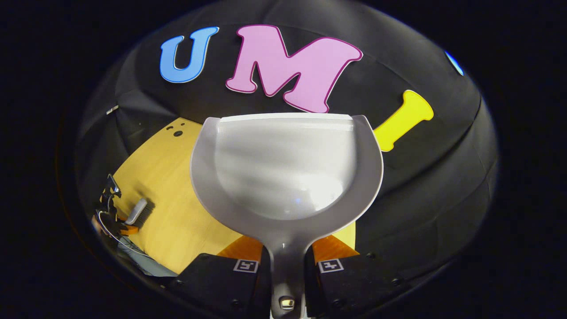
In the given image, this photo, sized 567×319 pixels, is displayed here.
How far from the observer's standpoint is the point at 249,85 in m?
0.389

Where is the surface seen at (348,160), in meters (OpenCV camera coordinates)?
(0.074, -0.003, 0.153)

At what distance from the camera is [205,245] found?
32.2cm

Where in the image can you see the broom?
(136,211)

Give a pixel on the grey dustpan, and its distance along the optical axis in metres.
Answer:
[283, 168], 0.159 metres

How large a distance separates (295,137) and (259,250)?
0.135 meters

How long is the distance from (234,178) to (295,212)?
81 millimetres

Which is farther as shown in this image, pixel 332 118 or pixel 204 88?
pixel 204 88

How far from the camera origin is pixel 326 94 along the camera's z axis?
0.352 m

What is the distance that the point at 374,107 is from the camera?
1.069 feet

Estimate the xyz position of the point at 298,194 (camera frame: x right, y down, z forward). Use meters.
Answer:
(0.015, 0.038, 0.148)

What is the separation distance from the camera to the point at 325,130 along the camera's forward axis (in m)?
0.160

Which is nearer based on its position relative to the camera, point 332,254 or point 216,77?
point 332,254

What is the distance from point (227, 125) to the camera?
0.542ft

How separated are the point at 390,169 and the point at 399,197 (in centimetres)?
17.4

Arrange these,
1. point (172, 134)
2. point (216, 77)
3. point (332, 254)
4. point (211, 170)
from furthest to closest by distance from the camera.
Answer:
point (172, 134), point (216, 77), point (211, 170), point (332, 254)

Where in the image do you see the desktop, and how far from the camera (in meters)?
(177,217), 0.348 meters

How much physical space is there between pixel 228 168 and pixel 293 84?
1.140 ft

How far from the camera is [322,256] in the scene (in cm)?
7.6

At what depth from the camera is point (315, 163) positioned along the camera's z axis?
0.516 feet
